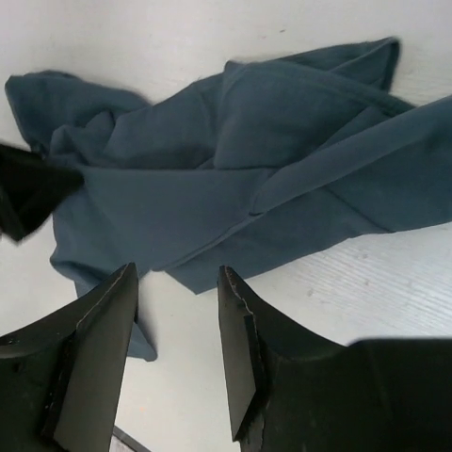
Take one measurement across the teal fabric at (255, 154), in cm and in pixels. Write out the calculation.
Real size ≈ 17.3 cm
Edges: (247, 64), (267, 271)
Apparent size = √((267 − 247)² + (271 − 64)²) = 208 px
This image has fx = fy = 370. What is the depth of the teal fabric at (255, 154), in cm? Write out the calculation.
Distance from the camera = focal length × real size ÷ apparent size = 370 × 17.3 ÷ 208 = 30.8 cm
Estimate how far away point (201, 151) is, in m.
0.332
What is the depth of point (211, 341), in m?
0.383
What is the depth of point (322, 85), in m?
0.265
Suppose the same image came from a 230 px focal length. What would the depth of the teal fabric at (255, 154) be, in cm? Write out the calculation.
Distance from the camera = focal length × real size ÷ apparent size = 230 × 17.3 ÷ 208 = 19.1 cm
